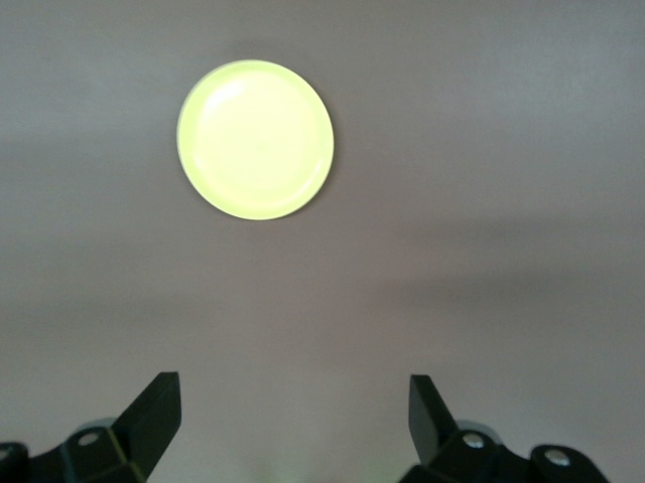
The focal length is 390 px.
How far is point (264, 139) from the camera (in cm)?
47.1
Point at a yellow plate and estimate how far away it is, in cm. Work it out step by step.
Position in the image: (256, 135)
Edges: (255, 60), (255, 218)
Span in pixels = 218 − 60 = 158 px
Real span ≈ 18.5 cm
Distance = focal length × real span ÷ span in pixels = 390 × 18.5 ÷ 158 = 45.7 cm
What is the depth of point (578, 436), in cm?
57.5
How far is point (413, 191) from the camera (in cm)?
49.2
